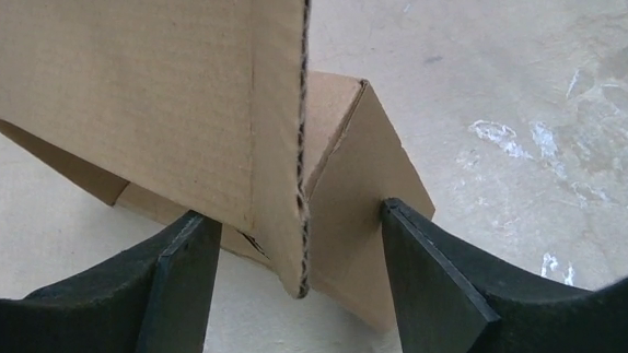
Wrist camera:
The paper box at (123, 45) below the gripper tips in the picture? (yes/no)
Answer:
no
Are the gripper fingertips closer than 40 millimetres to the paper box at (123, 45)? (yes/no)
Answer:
no
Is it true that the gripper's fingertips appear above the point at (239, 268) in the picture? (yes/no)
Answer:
yes
